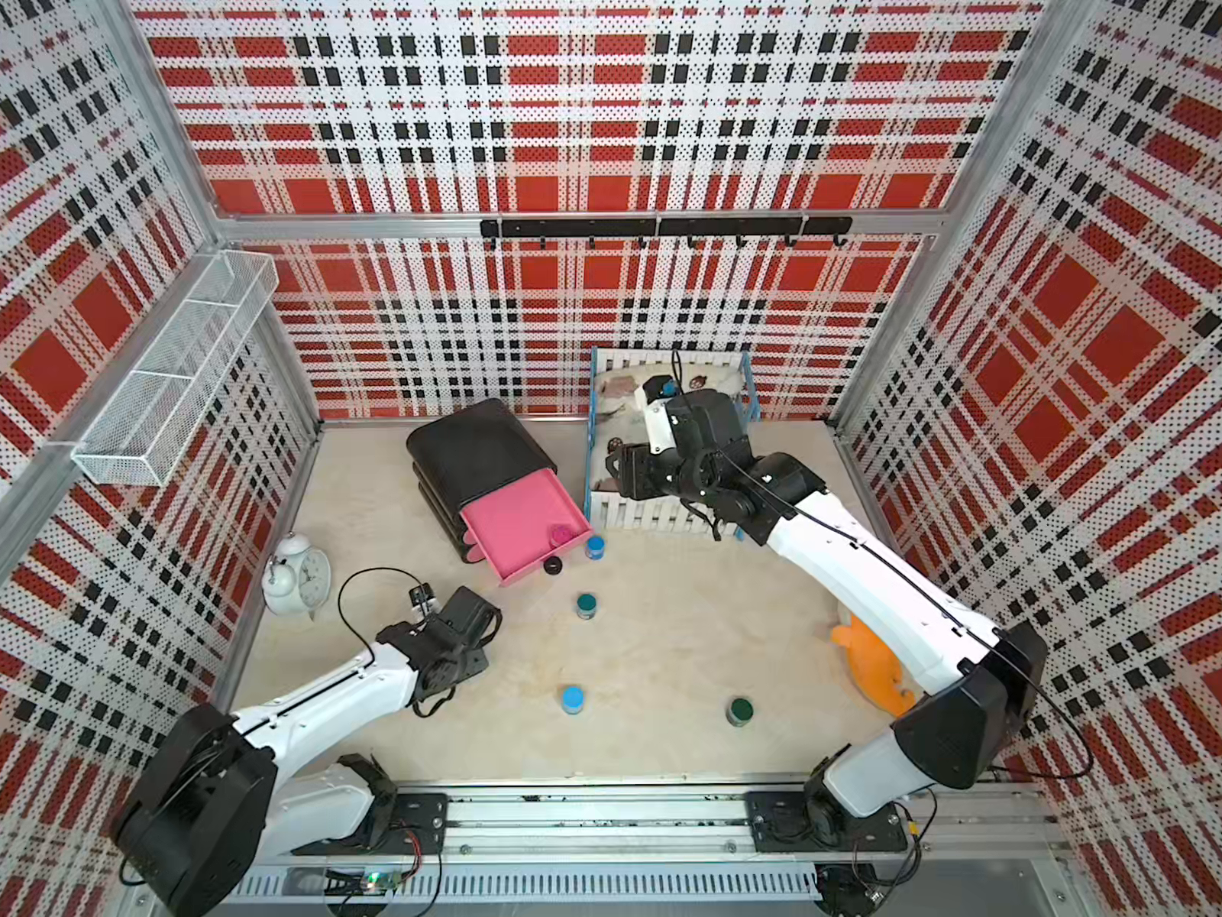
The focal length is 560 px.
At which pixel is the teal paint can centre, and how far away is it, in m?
(586, 604), 0.941 m
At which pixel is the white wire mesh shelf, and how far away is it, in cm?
(137, 439), 69.7 cm
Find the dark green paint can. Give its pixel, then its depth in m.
(738, 713), 0.814 m
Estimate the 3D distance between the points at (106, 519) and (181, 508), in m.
0.146
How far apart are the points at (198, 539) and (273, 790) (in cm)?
59.6
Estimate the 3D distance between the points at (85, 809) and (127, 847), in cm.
37.3
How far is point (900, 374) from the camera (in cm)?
107.7
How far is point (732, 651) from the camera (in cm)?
91.1
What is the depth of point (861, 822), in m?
0.629
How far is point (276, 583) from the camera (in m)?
0.852
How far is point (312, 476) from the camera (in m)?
1.137
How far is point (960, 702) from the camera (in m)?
0.409
